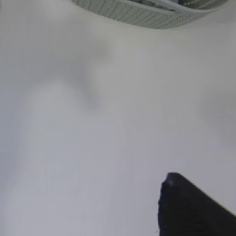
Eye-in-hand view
Is the green basket seen at (139, 10) on the gripper's line, within 5.1 cm? Write 1 for yes and 0 for no.
Answer: 0
If the gripper moves 30 cm in the direction it points, is it still short of the green basket seen at (139, 10), or not? Write 1 for yes and 0 for no.
Answer: 0
